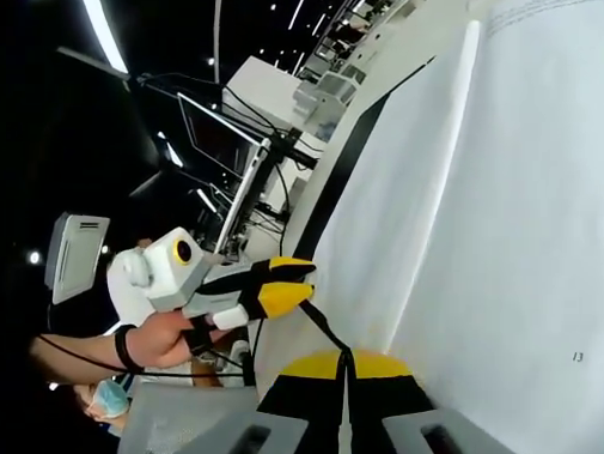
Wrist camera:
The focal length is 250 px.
the surface at (164, 319) distance from lens - 0.235 m.
nearer of the surface at (291, 294) and the surface at (410, 227) - The surface at (410, 227).
the surface at (516, 292) depth value - 0.051 m.
